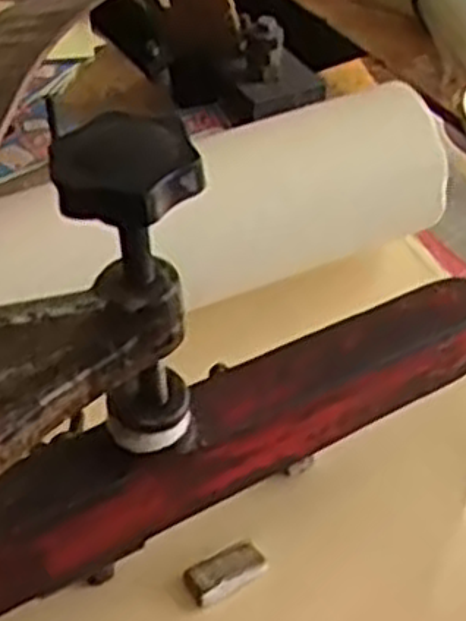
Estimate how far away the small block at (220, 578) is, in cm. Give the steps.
Endpoints: (190, 593), (261, 553)
Physical span: about 2.8 cm
Span in pixels = sqrt((261 - 190)^2 + (593 - 553)^2) = 81 px
Focal length: about 970 px
Distance from the camera = focal length * physical span / span in pixels = 970 * 2.8 / 81 = 33.5 cm
